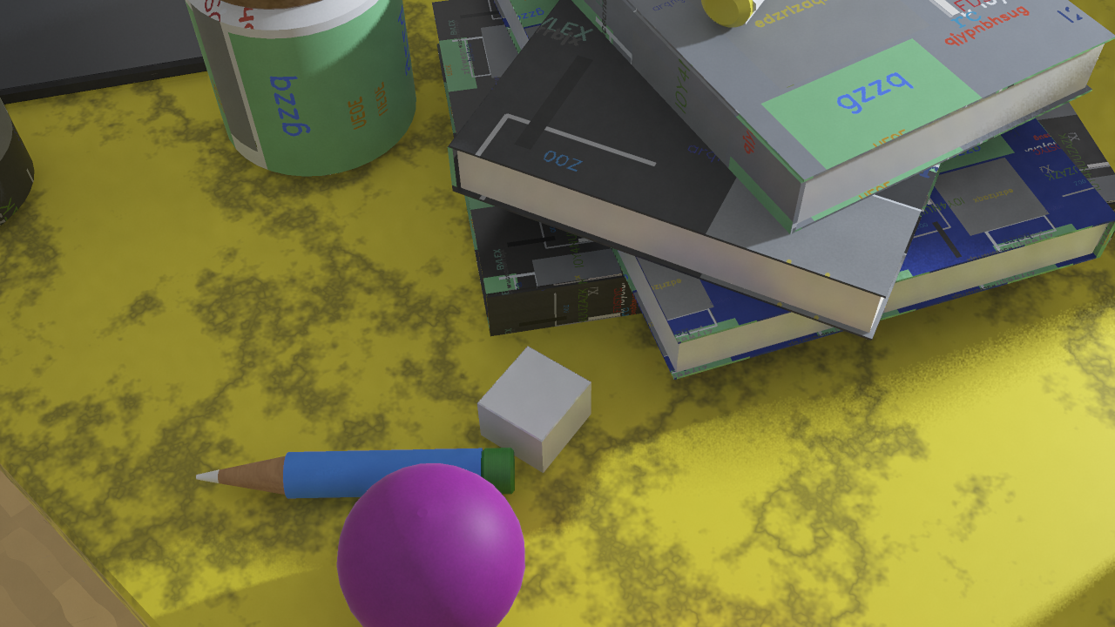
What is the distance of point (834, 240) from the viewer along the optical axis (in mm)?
385

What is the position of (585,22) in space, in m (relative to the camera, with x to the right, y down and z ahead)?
(0.011, -0.110, 0.453)

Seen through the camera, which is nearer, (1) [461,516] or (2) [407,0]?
(1) [461,516]

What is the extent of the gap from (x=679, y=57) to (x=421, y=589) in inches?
7.67

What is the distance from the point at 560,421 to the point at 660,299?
53 millimetres

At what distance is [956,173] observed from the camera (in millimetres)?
435

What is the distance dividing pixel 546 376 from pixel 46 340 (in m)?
0.193

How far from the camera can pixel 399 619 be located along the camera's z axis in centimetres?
33.9

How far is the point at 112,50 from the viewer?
1.770ft

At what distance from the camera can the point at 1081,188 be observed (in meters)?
0.429

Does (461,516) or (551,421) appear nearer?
(461,516)

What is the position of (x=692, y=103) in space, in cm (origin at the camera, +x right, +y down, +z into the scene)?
(4.6, -7.2, 40.8)

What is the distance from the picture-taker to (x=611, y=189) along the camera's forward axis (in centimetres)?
40.0

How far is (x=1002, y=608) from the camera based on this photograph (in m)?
0.382

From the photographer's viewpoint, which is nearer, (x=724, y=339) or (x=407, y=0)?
(x=724, y=339)

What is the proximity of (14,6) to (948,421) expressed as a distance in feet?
1.485

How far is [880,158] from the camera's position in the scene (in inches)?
15.23
